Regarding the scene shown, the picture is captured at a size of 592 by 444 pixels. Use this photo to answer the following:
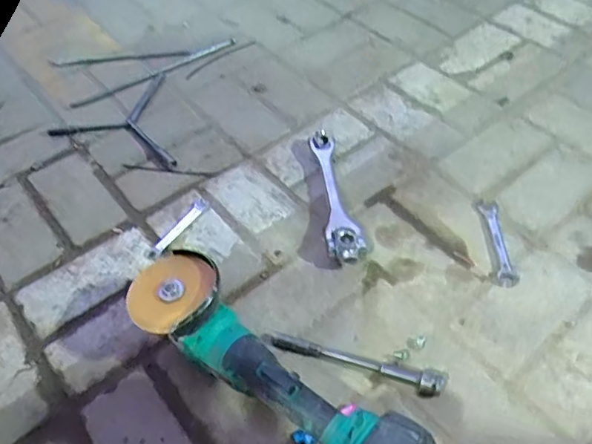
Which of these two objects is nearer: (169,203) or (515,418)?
(515,418)

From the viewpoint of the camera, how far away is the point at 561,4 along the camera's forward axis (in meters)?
1.147

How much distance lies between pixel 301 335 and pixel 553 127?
1.876 feet

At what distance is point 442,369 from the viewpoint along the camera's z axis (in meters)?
0.626

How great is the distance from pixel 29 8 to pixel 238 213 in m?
0.785

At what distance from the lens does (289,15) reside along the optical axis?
1094mm

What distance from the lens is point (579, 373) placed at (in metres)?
0.618

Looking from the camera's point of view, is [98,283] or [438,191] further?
[438,191]

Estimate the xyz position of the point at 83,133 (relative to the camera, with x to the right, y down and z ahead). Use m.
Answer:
(-0.353, -0.147, 0.888)

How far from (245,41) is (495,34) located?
19.85 inches

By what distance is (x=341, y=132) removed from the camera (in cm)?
86.8

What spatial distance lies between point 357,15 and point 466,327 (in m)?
0.697

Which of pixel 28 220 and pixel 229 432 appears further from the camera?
pixel 28 220

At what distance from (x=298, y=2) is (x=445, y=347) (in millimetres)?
786

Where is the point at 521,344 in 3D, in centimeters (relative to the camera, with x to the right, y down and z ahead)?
(27.2, 14.7, 64.4)

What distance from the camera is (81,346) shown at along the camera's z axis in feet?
2.154

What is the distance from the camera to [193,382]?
615 mm

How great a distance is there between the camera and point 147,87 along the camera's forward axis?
0.941 meters

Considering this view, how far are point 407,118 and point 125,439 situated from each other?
640 millimetres

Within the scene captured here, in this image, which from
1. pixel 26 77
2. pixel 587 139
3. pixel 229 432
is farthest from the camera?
pixel 26 77

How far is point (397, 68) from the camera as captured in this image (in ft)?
3.300

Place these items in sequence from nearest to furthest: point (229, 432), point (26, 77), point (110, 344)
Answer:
1. point (229, 432)
2. point (110, 344)
3. point (26, 77)

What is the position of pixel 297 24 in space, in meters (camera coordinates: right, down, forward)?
(0.002, -0.399, 1.083)
